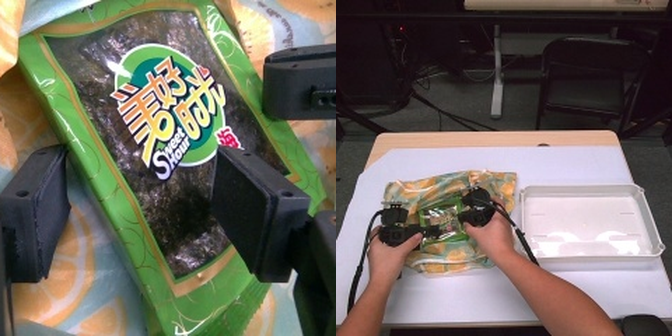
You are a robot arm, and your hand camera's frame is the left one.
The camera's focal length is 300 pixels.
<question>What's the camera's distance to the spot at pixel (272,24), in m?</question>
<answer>About 0.166 m.</answer>
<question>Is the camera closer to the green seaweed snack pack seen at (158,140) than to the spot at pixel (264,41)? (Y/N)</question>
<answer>Y.</answer>
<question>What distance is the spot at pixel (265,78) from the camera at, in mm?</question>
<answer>About 143 mm.</answer>
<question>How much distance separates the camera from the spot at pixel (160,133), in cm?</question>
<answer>About 11.2 cm.</answer>
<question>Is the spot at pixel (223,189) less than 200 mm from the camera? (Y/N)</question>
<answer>Y.</answer>
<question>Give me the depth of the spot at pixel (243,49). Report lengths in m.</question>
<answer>About 0.165 m.</answer>
